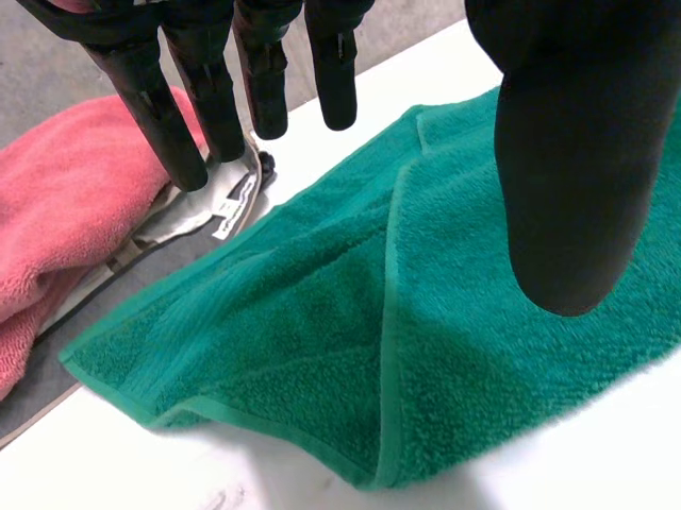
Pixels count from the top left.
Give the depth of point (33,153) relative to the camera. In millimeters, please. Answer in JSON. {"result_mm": 356}
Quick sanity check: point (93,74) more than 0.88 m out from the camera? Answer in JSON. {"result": false}
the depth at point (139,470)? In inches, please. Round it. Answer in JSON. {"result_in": 8}
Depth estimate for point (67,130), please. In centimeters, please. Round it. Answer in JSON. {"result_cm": 37}
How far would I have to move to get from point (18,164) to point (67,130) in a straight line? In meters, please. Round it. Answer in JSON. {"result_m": 0.05}
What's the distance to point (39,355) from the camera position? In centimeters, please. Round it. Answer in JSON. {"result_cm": 28}
